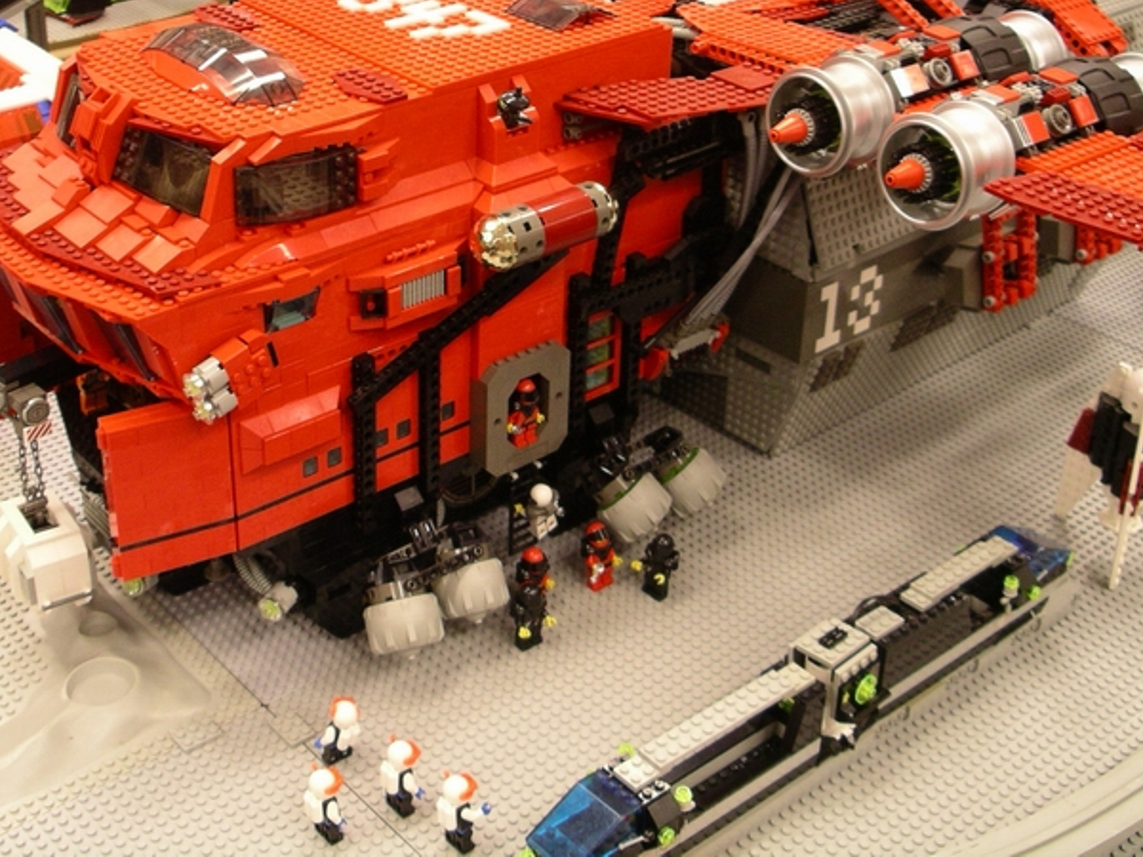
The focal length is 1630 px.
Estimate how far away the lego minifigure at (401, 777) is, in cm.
83.2
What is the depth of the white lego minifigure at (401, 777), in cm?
83.2
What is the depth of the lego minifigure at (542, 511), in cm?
96.7
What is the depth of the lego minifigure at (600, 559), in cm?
101.9
